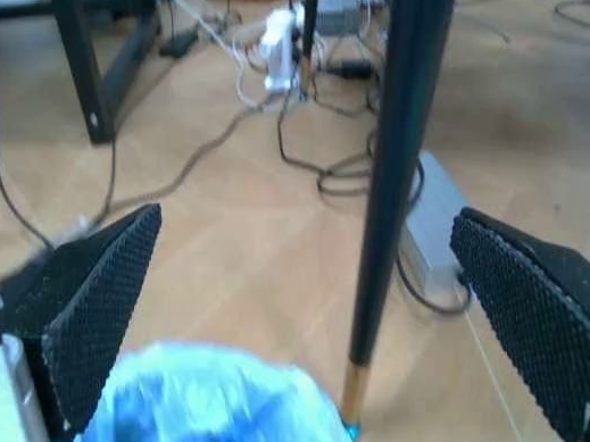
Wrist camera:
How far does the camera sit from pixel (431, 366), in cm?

about 54.5 cm

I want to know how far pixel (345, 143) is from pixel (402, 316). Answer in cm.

about 41.9 cm

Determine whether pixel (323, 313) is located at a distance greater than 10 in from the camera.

yep

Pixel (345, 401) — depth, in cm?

about 46.0 cm

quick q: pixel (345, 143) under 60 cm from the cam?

nope

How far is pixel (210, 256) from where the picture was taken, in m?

about 0.692 m

